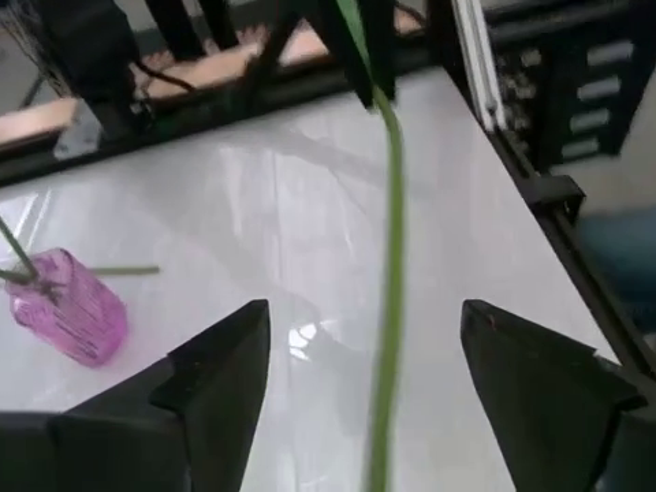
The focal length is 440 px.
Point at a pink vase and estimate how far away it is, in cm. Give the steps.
Pixel: (66, 306)
Endpoints: (36, 281), (116, 349)
Span in the image = √((116 − 36)² + (349 − 281)²) = 105 px
True span ≈ 7.8 cm
Distance = focal length × true span / span in the image = 440 × 7.8 / 105 = 32.7 cm
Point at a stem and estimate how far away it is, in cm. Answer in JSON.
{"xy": [394, 282], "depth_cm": 31.9}
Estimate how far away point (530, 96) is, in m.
0.513
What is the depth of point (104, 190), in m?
0.469
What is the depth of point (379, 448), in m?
0.253
